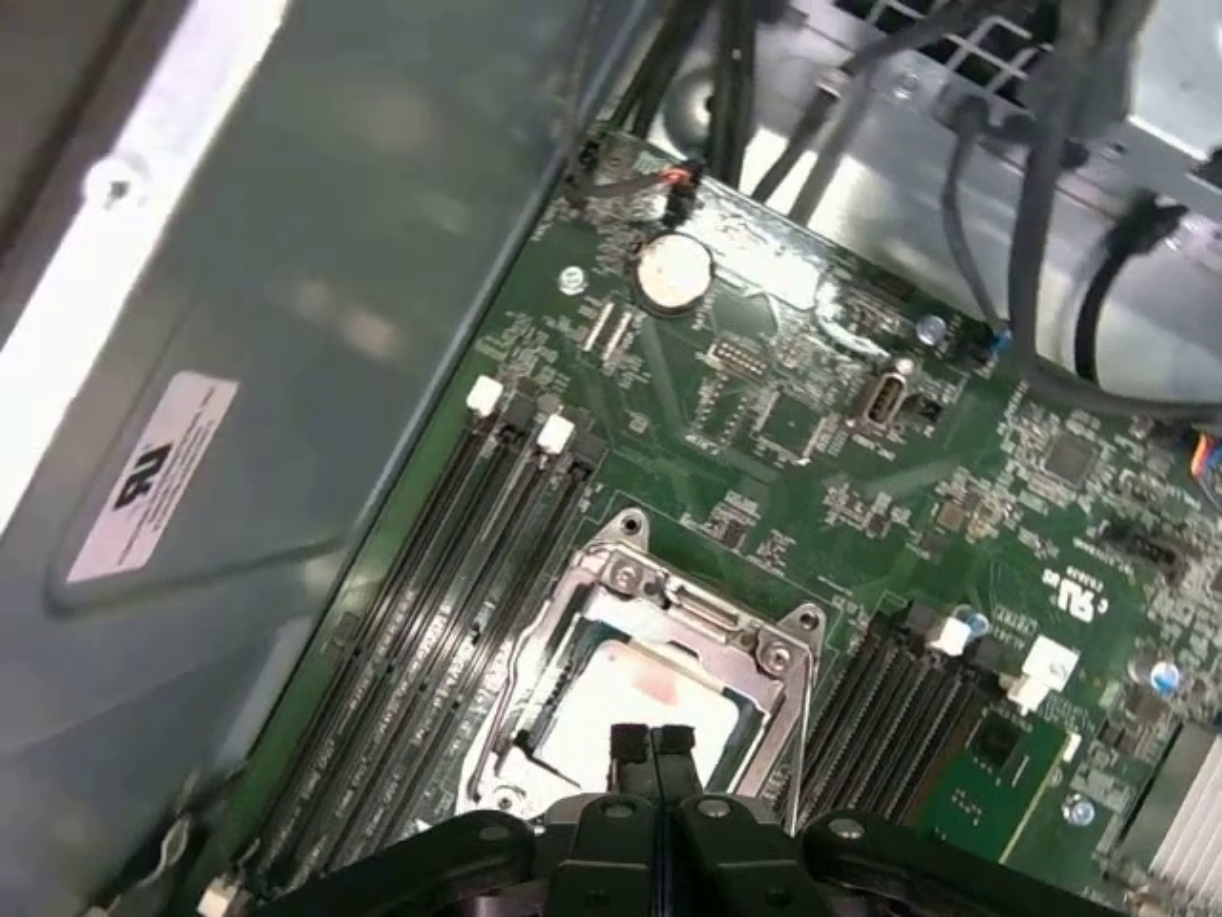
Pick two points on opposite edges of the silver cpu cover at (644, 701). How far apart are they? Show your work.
Physical span ≈ 8.5 cm
Edge pixels: (516, 645), (799, 769)
Apparent span = √((799 - 516)² + (769 - 645)²) = 309 px
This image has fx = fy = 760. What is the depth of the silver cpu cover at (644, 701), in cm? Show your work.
Distance = focal length × physical span / apparent span = 760 × 8.5 / 309 = 20.9 cm
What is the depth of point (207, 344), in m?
0.096
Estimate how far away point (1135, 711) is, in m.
0.208
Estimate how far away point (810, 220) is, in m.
0.225
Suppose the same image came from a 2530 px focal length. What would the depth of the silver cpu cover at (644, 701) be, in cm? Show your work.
Distance = focal length × physical span / apparent span = 2530 × 8.5 / 309 = 69.6 cm
